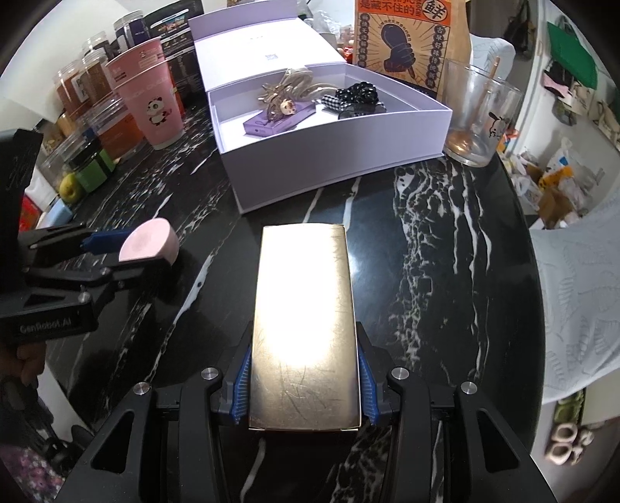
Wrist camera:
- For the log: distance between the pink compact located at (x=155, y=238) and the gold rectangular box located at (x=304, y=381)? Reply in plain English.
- In the real scene, the pink compact located at (x=155, y=238) and the gold rectangular box located at (x=304, y=381) are separated by 13.4 cm, point to point.
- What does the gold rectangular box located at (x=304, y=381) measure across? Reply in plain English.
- The breadth of the gold rectangular box located at (x=304, y=381) is about 4.3 cm.
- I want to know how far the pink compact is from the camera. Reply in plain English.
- The pink compact sits 14.2 cm from the camera.
